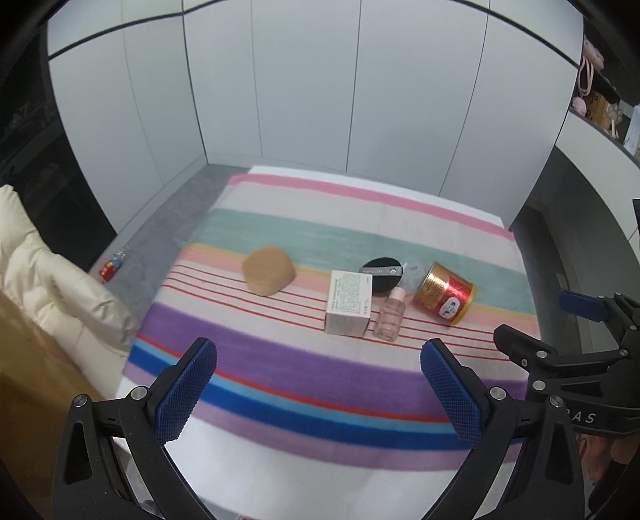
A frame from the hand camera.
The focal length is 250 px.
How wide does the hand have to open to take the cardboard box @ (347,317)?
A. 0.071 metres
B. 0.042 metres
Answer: B. 0.042 metres
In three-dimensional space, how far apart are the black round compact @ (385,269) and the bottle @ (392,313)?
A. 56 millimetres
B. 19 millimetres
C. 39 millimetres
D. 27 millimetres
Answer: A. 56 millimetres
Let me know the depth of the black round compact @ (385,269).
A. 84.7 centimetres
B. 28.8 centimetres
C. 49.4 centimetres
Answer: B. 28.8 centimetres
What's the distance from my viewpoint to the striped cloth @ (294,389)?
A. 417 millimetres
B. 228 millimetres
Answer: B. 228 millimetres
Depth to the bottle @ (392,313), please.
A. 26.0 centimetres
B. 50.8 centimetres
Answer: A. 26.0 centimetres
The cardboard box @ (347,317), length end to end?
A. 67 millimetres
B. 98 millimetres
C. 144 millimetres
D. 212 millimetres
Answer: A. 67 millimetres
